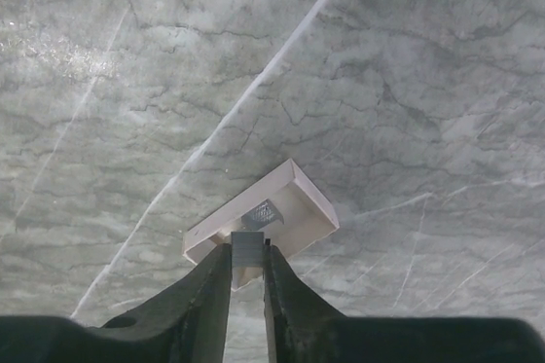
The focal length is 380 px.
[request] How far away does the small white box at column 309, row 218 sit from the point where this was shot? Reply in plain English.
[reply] The small white box has a depth from the camera of 15.0 cm.
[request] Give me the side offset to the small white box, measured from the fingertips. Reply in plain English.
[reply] The lateral offset of the small white box from the gripper fingertips is 2.5 cm to the right.
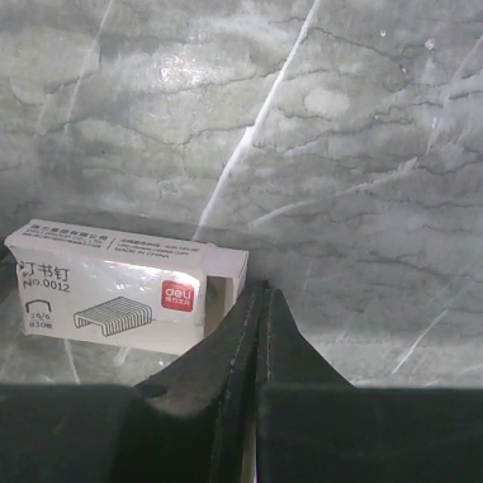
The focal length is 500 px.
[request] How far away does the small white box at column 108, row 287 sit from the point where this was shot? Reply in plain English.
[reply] The small white box has a depth from the camera of 13.3 cm.
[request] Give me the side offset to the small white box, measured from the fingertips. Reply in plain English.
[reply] The lateral offset of the small white box from the gripper fingertips is 4.1 cm to the left.
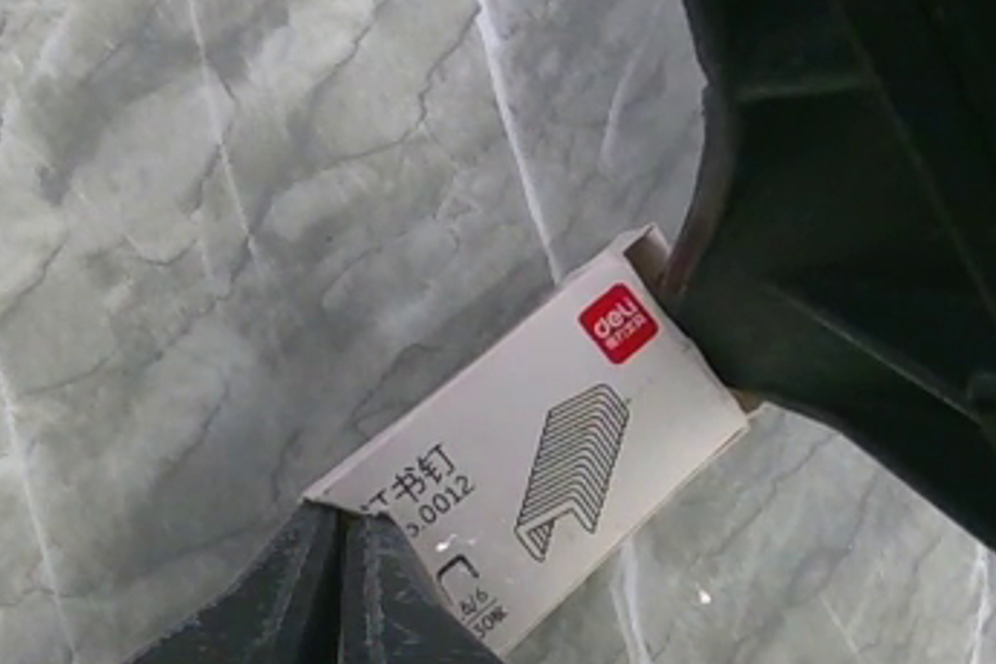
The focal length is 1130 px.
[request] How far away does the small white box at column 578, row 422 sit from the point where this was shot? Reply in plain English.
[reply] The small white box has a depth from the camera of 14.7 cm.
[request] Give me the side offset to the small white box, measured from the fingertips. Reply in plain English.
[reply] The lateral offset of the small white box from the gripper fingertips is 3.1 cm to the right.
